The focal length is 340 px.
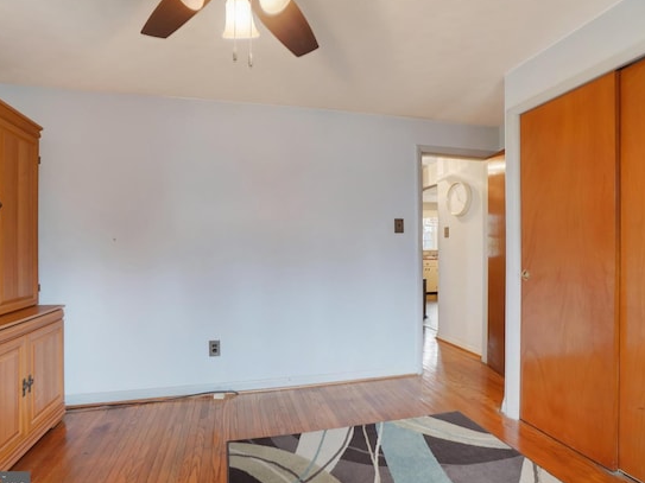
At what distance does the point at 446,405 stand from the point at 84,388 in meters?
2.52

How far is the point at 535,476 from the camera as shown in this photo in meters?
1.60

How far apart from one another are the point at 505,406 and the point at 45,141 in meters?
3.55

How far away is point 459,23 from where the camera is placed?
1719 millimetres

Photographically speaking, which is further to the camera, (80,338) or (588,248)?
(80,338)

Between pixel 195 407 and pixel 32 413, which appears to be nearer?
pixel 32 413

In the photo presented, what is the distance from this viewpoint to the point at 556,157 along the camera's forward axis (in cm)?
191

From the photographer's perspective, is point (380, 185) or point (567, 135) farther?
point (380, 185)

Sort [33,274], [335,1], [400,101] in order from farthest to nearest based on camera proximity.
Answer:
[400,101], [33,274], [335,1]

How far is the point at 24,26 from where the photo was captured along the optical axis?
68.5 inches

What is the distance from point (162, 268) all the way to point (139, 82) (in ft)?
4.18

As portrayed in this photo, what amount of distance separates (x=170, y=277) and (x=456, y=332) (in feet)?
9.75

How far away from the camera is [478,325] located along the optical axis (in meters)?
3.43

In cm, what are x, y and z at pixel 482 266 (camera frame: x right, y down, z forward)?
(159, 25, 335)

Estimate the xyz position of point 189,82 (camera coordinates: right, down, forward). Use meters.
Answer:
(-0.89, -1.06, 2.31)

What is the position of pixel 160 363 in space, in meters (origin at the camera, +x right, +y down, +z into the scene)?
(-1.17, 0.89, 2.49)

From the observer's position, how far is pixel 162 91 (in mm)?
2443

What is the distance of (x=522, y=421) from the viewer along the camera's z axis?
212cm

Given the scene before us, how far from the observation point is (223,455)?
181 cm

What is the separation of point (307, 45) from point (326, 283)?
69.3 inches

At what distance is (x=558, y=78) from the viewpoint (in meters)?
1.88

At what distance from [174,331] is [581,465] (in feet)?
8.44

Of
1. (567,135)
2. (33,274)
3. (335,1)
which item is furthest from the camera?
(33,274)
